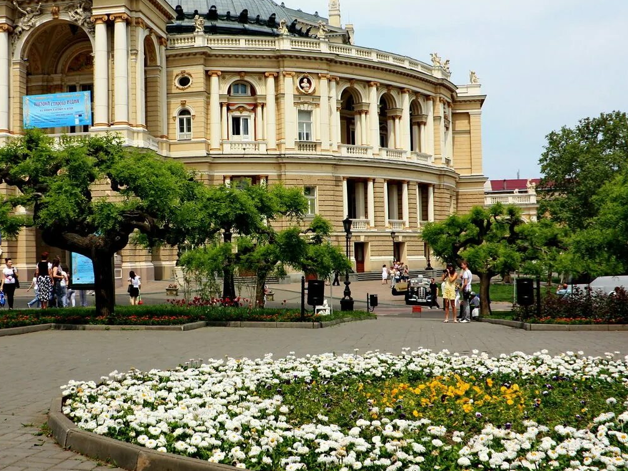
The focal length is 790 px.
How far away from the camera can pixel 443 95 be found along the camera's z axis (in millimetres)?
67235

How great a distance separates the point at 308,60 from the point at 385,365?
156 ft

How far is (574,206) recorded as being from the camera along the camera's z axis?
62.9 meters

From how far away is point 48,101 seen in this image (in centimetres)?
4543

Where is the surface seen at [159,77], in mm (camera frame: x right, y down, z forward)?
(-10438, -10676, 52562)

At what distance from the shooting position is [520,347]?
16.3 meters

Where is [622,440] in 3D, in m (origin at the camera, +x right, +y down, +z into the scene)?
(2.53, 1.69, 6.93)

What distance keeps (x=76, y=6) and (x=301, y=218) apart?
28.7 meters

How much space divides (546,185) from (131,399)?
63796mm

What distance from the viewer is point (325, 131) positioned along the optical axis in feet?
188

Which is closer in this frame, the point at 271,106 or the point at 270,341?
the point at 270,341

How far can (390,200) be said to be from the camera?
61.3 meters

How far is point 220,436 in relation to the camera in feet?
22.3

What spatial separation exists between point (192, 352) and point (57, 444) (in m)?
7.21

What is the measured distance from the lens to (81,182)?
69.2 feet

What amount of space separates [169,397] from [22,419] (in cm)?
160

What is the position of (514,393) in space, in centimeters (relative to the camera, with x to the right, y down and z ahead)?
(212, 167, 877)

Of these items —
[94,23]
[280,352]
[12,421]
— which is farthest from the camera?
[94,23]

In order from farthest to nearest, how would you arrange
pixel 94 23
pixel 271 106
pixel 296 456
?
1. pixel 271 106
2. pixel 94 23
3. pixel 296 456

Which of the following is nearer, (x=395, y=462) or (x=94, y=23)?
(x=395, y=462)

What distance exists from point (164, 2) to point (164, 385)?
1811 inches

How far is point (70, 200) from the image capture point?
2020cm

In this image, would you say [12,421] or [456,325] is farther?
[456,325]
